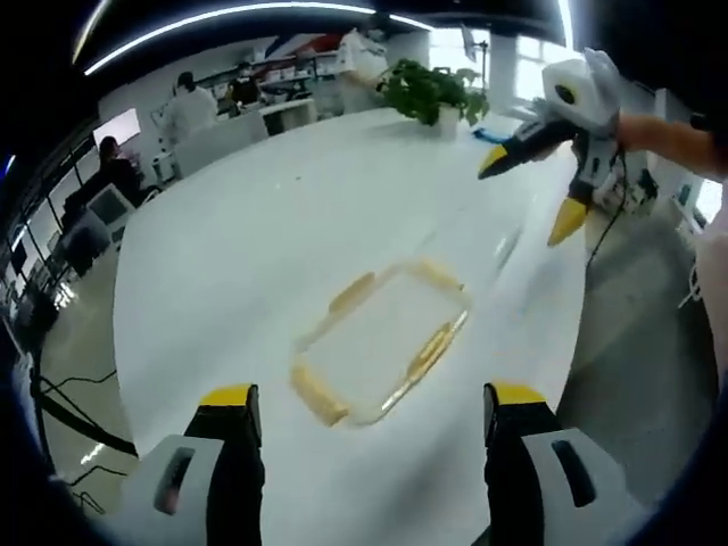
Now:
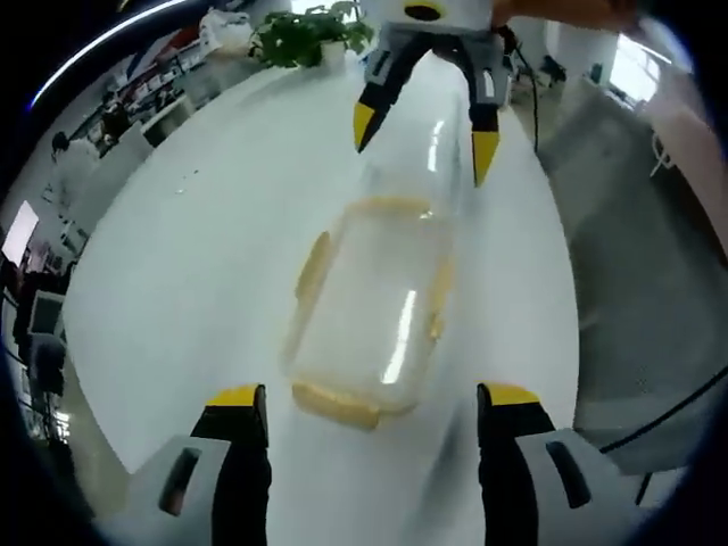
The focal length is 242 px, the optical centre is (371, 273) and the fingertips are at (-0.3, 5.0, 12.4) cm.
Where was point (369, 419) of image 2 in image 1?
[331, 414]
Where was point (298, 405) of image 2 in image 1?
[290, 381]
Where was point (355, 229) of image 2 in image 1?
[398, 278]
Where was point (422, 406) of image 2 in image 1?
[384, 426]
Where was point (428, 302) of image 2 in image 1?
[420, 353]
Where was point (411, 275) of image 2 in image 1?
[421, 330]
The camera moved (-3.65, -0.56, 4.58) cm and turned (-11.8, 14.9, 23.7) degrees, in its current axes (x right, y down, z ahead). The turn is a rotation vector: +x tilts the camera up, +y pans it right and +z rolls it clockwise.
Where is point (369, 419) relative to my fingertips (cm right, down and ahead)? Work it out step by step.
In image 1: (331, 414)
Lens distortion: too large to triangulate
Estimated depth ≈ 15.0 cm
Right of the camera ≈ -0.2 cm
Down from the camera ≈ 10.4 cm
From the fingertips = (right, down, depth) - fingertips = (-0.2, 10.4, 15.0) - (-0.3, 5.0, 12.4) = (0.1, 5.4, 2.6) cm
Would the fingertips close on that exact spot? no
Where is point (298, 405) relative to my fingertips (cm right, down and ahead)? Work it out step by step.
In image 1: (290, 381)
Lens distortion: significant, but it mostly cancels in the depth
With the camera's turn undone = (290, 381) rotated by (11.8, -14.9, -23.7) degrees = (268, 370)
Disparity in y = 370 - 405 = -35 px
Pixels from centre = 370 - 273 = 97 px
Depth = (focal length × move down - pixels from centre × move ahead) / disparity = (242 × (-0.56) - 97 × 4.58) / (-35) = (-135.52 - 444.26) / (-35) = -579.78 / (-35) = 16.6 cm
Right of the camera ≈ -5.8 cm
Down from the camera ≈ 10.6 cm
From the fingertips = (right, down, depth) - fingertips = (-5.8, 10.6, 16.6) - (-0.3, 5.0, 12.4) = (-5.5, 5.6, 4.2) cm
Would the fingertips close on that exact spot? no
